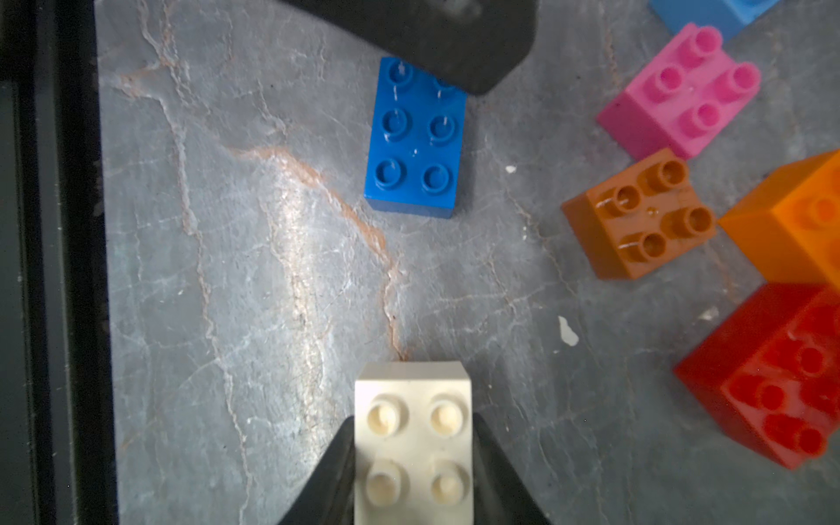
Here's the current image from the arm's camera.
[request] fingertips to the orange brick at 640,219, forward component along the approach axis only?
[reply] roughly 1.2in
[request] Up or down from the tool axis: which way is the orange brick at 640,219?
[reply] up
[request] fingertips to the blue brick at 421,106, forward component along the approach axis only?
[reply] roughly 2.0in
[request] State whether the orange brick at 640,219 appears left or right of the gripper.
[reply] right
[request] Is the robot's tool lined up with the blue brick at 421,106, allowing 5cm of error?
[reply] no
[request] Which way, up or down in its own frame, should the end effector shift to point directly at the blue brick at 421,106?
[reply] up
